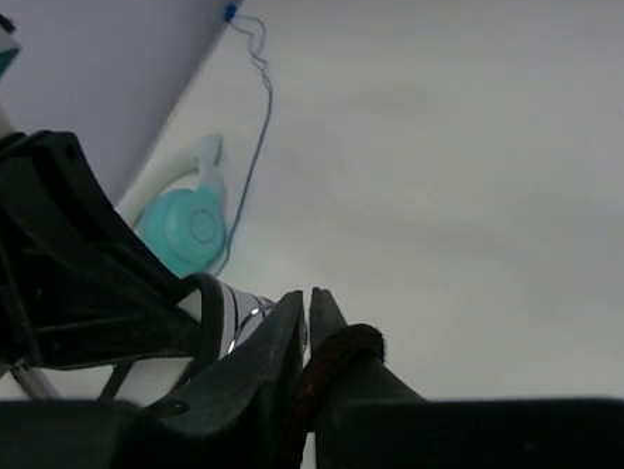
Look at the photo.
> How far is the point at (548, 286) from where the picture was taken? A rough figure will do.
37 cm
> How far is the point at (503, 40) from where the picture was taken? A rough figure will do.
47 cm
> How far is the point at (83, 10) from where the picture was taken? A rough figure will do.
70 cm
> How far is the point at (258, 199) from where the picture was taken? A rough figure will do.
57 cm
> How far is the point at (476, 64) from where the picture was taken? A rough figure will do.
48 cm
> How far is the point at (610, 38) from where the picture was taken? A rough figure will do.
41 cm
